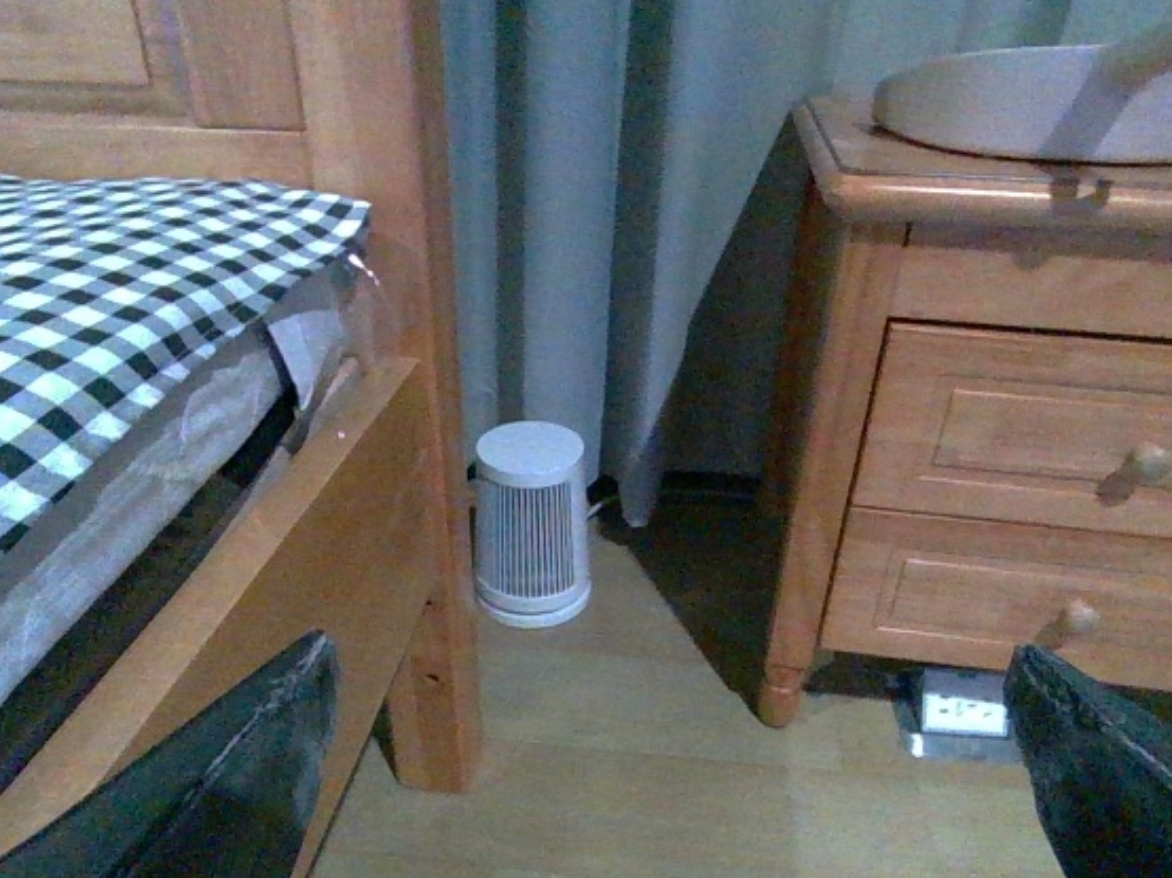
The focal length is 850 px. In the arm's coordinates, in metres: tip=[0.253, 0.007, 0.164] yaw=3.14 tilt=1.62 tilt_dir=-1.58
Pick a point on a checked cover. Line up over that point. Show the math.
Checked cover: pixel (68, 333)
Going straight down, the gripper lands: below the image
Error right in the image ≈ -0.174 m
Error up in the image ≈ 0.179 m
Image right, in the arm's axes = (cos(yaw), sin(yaw)) = (cos(3.14), sin(3.14)) = (-1.000, 0.002)
Image up, in the arm's axes = (-sin(yaw), cos(yaw)) = (-0.002, -1.000)
Move = error right × image right + error up × image up = -0.174 × (-1.000, 0.002) + 0.179 × (-0.002, -1.000) = (0.174, -0.179) m
New position = tip + move = (0.253, 0.007) + (0.174, -0.179) = (0.427, -0.172) m
Distance to move = √(0.174² + (-0.179)²) = 0.250 m
Lined up to begin with (within 0.02 m)? 0.250 ≥ 0.02, so no
